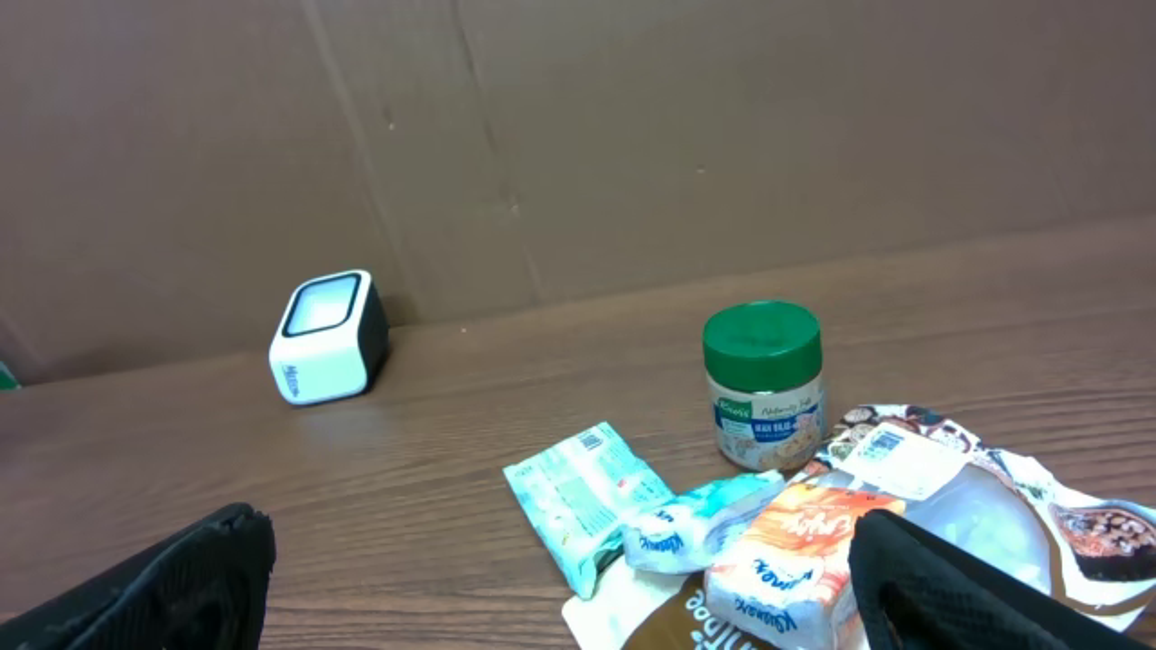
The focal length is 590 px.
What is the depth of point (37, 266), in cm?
74.6
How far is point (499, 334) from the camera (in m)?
0.61
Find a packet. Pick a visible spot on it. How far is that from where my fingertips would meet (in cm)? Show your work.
Where the fingertips would meet: pixel (571, 537), depth: about 9.5 cm
Packet: pixel (584, 484), depth: about 34.2 cm
Forward = object depth - fingertip depth = 34.2 - 9.5 = 24.7 cm
Right of the fingertips: about 0.7 cm
Down from the fingertips: about 6.0 cm
Total distance = sqrt(forward^2 + right^2 + down^2) = sqrt(24.7^2 + 0.7^2 + 6.0^2) = 25.4 cm
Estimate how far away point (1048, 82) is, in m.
0.49
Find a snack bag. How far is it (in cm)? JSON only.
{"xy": [781, 594], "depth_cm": 20.6}
